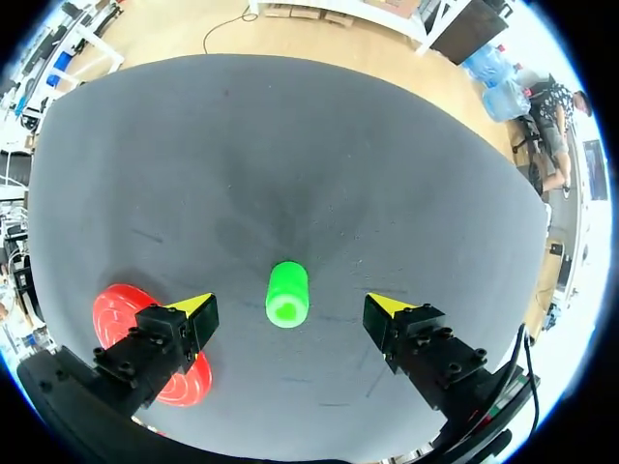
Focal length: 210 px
Input: How far from pixel column 405, row 198 is pixel column 297, row 117 in mm? Digits only.
Output: 108
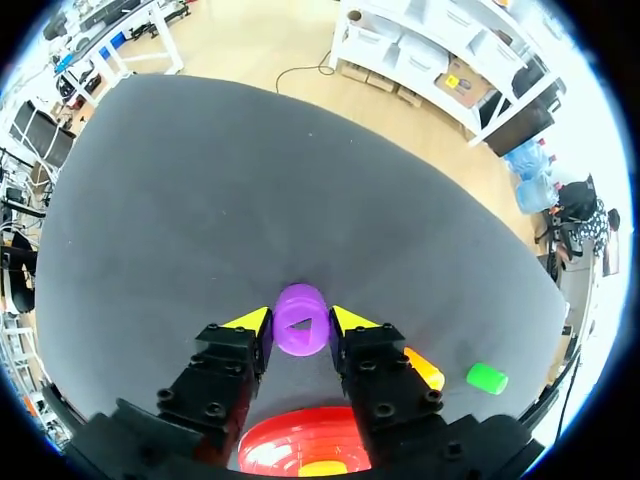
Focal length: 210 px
Input: How far from pixel column 153, row 270 is pixel column 276, row 365 in mm? Digits only.
Output: 132
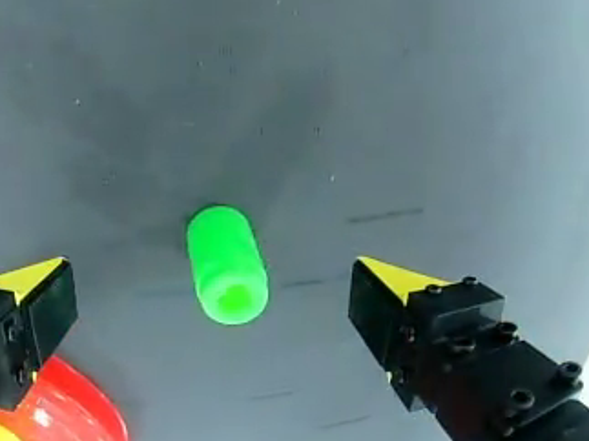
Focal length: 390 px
Input: How far from pixel column 279, row 434 is pixel column 137, row 42 in mm? Digits only.
Output: 251
